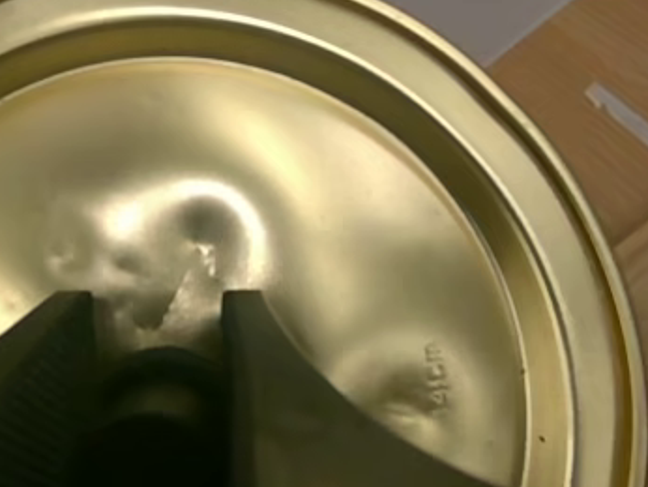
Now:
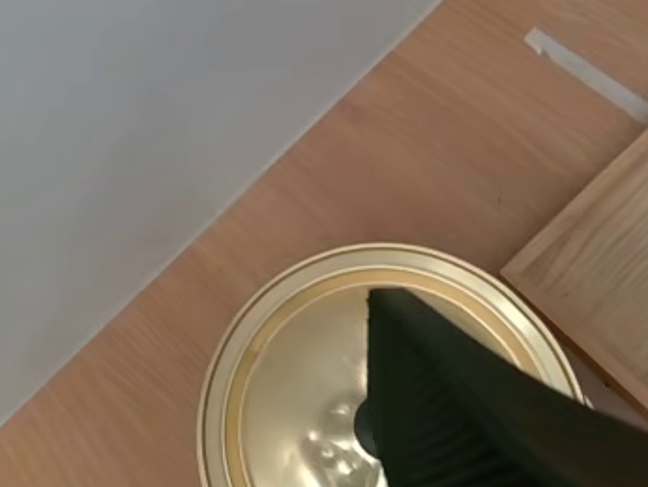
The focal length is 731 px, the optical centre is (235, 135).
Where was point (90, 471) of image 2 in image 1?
hidden
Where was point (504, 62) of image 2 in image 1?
[563, 112]
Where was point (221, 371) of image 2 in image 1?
hidden
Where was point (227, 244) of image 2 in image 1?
hidden
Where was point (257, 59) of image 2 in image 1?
hidden
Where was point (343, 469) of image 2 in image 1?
hidden
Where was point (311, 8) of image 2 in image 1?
hidden
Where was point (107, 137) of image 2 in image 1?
hidden
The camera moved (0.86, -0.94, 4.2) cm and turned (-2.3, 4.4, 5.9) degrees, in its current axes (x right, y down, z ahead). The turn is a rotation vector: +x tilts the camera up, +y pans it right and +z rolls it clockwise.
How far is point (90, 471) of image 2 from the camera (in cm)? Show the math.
Match in image 1: hidden, so can't triangulate
Depth ~ 43.9 cm
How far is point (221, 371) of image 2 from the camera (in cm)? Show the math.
Match in image 1: hidden, so can't triangulate
Depth ~ 34.7 cm
